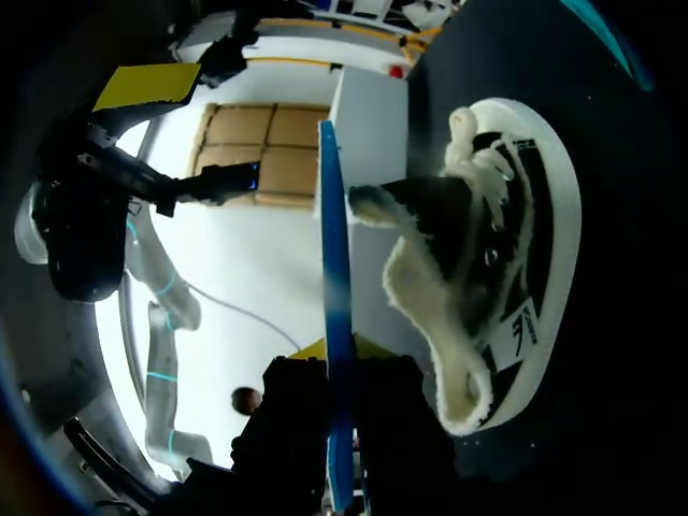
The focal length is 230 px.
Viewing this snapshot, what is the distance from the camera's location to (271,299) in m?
1.510

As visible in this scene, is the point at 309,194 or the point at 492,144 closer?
the point at 492,144

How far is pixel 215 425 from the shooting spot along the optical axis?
1354mm

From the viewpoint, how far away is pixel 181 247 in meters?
1.389

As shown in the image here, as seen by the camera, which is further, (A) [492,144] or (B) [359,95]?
(B) [359,95]

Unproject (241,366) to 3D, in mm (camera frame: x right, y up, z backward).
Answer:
(-779, -841, -1453)

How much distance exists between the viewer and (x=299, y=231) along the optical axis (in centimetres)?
153.9

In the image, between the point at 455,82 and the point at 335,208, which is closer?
the point at 335,208

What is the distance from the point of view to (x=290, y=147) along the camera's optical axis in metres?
1.398

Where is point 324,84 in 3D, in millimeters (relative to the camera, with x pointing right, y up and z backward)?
(-172, 1437, -1530)

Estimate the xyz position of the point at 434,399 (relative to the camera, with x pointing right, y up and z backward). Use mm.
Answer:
(109, -174, -219)

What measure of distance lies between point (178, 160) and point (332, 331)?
2.016m

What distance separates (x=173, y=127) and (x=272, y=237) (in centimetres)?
142.8

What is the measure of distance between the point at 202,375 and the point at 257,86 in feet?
7.989

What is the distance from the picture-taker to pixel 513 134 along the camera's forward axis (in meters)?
0.097

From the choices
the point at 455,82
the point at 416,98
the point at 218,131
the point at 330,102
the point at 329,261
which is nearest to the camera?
the point at 329,261

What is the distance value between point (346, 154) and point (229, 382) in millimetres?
1827

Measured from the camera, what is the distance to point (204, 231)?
1425mm

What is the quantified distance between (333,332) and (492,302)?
0.245 feet

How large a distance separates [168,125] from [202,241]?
1.204 m

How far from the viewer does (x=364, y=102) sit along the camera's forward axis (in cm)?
36.0

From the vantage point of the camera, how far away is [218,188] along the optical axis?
5.21 inches

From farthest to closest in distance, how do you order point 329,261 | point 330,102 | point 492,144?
point 330,102 → point 492,144 → point 329,261
